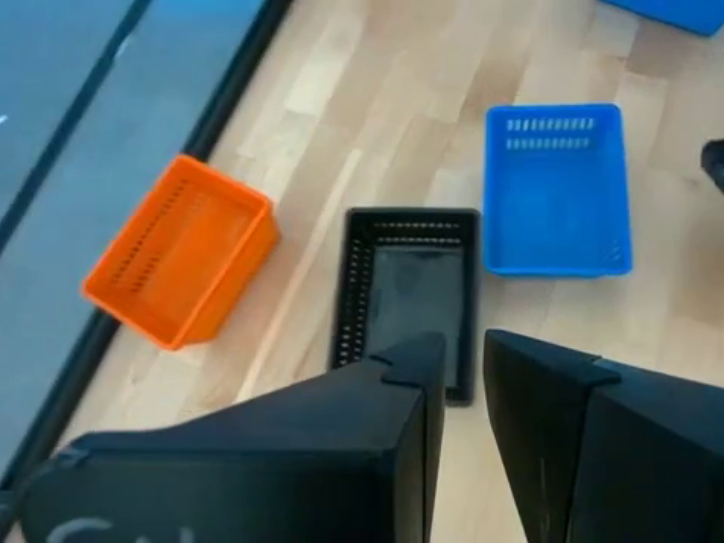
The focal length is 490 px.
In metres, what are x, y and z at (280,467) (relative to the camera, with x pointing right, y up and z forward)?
(-0.006, -0.014, 0.036)

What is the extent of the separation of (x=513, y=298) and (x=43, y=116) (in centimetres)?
198.8

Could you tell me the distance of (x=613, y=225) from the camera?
400 millimetres

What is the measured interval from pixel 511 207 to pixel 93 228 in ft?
5.107

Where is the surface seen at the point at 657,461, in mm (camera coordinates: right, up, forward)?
(28, -18, 44)

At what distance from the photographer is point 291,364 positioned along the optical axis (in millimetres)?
460

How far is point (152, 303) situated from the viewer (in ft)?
1.635

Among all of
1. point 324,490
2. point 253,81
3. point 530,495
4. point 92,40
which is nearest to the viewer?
point 324,490

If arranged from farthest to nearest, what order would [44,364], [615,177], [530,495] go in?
[44,364] > [615,177] > [530,495]

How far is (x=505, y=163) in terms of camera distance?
0.470m

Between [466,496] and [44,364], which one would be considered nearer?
[466,496]

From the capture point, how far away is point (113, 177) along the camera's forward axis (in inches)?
67.23

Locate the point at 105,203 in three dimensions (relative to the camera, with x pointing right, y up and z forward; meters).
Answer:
(-0.819, 0.221, 1.679)

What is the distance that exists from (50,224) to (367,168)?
5.124ft

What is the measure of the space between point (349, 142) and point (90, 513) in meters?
0.504

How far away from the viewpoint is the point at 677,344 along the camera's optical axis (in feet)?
1.260

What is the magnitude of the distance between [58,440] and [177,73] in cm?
160.0

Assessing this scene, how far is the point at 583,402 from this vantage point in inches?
2.46

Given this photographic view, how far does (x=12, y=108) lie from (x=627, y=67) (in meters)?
2.117

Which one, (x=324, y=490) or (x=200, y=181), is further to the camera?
(x=200, y=181)

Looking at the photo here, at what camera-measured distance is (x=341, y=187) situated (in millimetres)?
504

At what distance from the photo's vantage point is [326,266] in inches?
18.97

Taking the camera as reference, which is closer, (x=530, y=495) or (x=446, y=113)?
(x=530, y=495)
